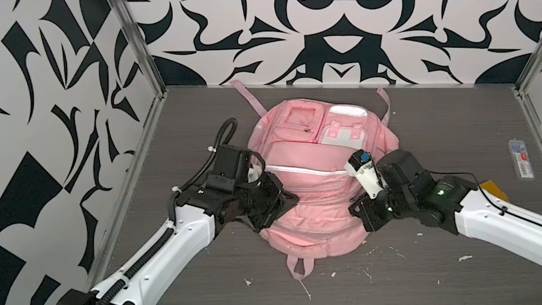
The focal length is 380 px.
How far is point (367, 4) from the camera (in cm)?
107.1
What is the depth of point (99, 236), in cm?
96.5
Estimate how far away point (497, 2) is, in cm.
105.2
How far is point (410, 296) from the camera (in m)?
0.841
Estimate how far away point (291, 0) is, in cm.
106.0
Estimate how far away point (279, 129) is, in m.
1.011
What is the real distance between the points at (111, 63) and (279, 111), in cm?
46.9
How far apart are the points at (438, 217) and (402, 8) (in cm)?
68.6
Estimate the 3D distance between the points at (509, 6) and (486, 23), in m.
0.073
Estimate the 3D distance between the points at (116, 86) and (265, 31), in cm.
44.0
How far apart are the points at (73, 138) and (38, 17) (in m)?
0.265
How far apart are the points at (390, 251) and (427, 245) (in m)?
0.091
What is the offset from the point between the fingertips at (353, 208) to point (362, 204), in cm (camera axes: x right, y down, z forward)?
0.8, -3.1, -10.8
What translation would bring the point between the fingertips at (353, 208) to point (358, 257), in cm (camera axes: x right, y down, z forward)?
1.5, 12.8, 6.5
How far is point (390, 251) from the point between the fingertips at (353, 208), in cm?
16.7
